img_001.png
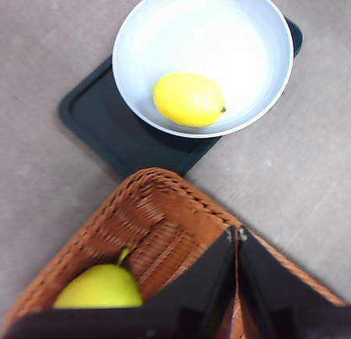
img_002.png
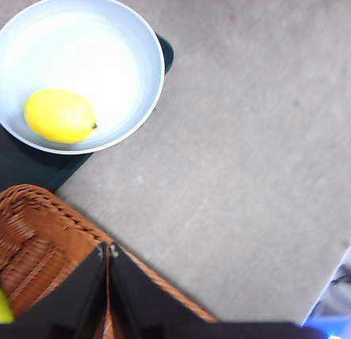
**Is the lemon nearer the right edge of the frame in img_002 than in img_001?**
No

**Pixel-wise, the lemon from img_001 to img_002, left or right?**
Left

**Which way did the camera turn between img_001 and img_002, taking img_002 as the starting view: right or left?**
Left

